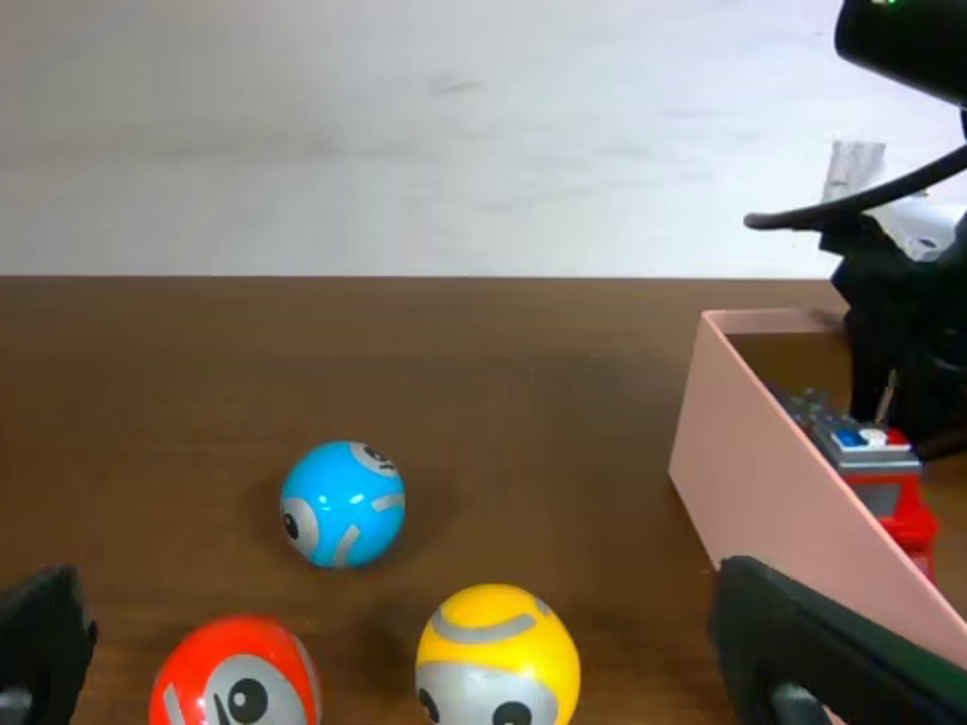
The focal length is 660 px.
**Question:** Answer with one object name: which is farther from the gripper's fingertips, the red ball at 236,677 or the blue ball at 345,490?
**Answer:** The blue ball.

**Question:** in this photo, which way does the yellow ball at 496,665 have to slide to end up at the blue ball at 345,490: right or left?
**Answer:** Left.

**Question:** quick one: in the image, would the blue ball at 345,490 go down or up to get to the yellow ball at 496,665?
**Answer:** Down.

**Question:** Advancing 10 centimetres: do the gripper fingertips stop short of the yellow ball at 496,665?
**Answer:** Nope.

